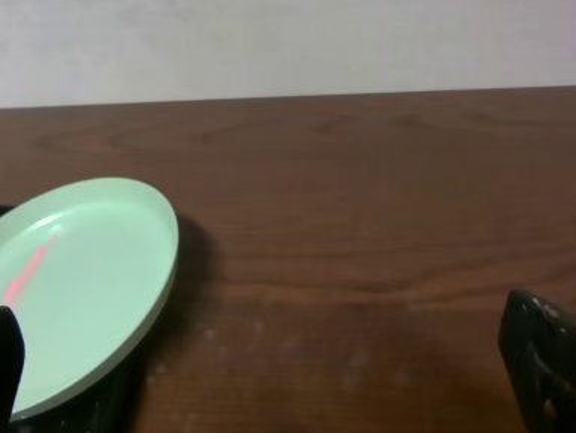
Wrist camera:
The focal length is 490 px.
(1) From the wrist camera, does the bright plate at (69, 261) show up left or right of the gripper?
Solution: Left.
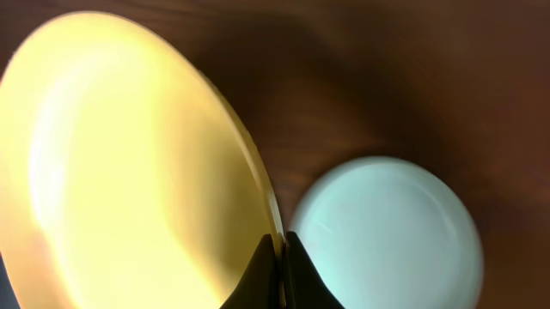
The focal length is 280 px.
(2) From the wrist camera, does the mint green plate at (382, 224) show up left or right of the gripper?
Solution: Right.
